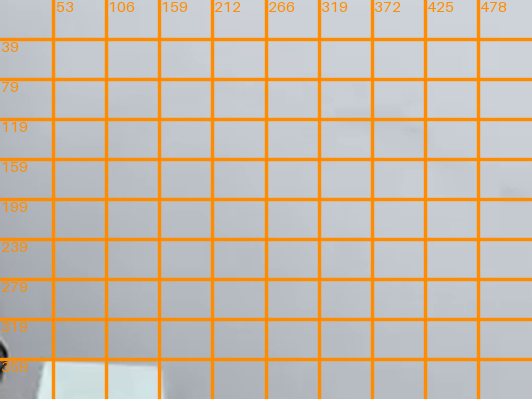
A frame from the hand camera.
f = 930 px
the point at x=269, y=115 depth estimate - 0.89 metres.
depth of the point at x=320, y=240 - 0.85 metres.
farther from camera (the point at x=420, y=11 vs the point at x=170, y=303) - The point at x=170, y=303.
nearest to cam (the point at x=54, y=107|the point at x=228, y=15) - The point at x=228, y=15.
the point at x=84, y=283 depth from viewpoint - 1.07 metres.
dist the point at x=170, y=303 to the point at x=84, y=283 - 0.14 metres.
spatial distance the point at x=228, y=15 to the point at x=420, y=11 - 0.22 metres.
